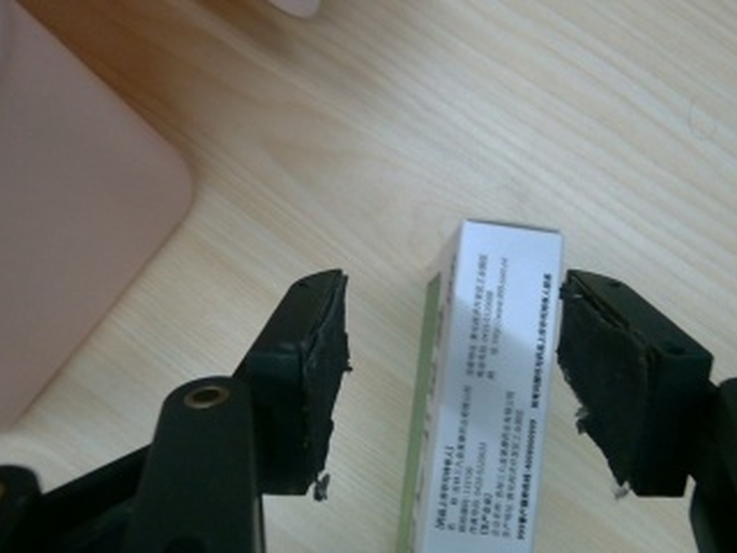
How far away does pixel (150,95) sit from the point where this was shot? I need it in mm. approx. 239 mm
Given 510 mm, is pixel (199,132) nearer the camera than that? yes
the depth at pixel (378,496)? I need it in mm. approx. 216 mm
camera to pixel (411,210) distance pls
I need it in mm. approx. 230 mm
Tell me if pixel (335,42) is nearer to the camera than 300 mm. yes
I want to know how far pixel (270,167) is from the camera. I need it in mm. approx. 234 mm
